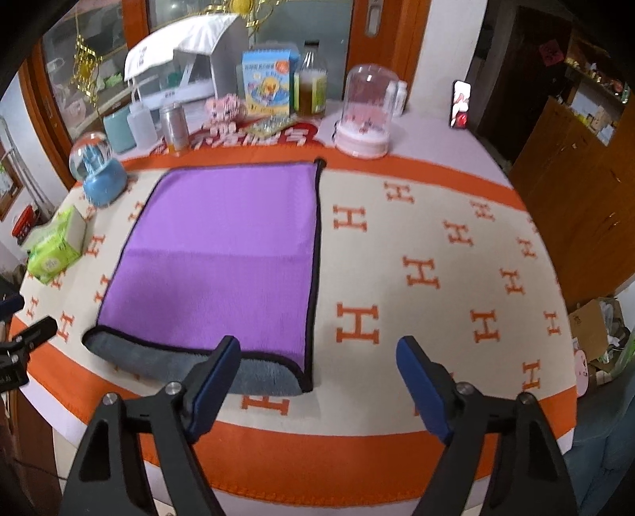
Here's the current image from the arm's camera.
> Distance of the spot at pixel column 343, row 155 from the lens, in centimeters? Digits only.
40.8
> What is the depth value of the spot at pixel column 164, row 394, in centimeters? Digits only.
6.5
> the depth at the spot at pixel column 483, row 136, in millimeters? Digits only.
2206
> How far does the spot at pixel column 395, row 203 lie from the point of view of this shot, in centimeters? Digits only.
35.1
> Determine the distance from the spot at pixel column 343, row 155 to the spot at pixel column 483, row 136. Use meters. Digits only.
3.129
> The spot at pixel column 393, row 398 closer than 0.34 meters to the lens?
yes
